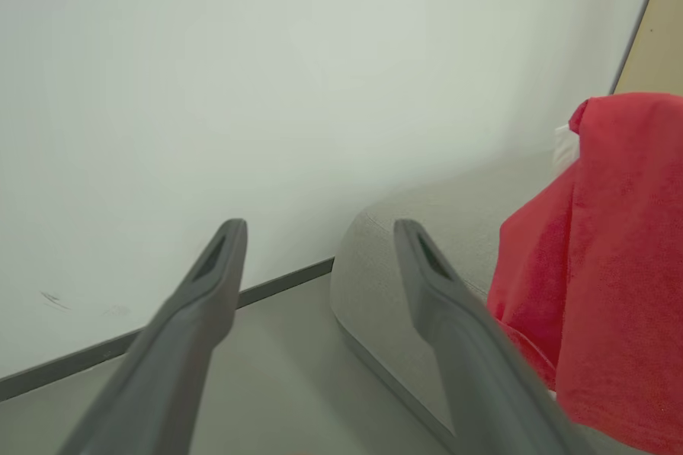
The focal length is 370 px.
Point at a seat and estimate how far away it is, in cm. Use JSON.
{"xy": [379, 279], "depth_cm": 62.1}
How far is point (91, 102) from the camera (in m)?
0.565
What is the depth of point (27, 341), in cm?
63.7
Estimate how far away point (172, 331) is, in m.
0.072
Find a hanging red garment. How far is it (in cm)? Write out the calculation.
Location: (633, 256)
Endpoints: (590, 427), (633, 93)
Span in pixels = sqrt((633 - 590)^2 + (427 - 93)^2) = 337 px
Physical span: about 24.6 cm
Distance = focal length * physical span / span in pixels = 370 * 24.6 / 337 = 27.0 cm
